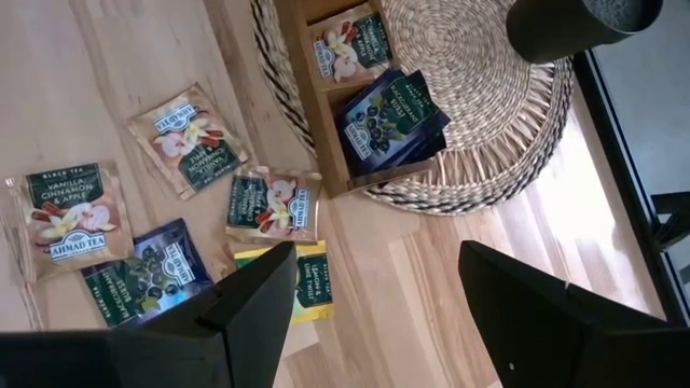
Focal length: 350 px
the surface at (494, 243) depth value (cm):
37
distance from camera to the surface at (268, 111) (cm):
31
measured depth of the surface at (328, 204) (cm):
31
depth margin the surface at (652, 201) over the surface at (233, 224) (cm):
15
camera range to the surface at (479, 23) (cm):
39
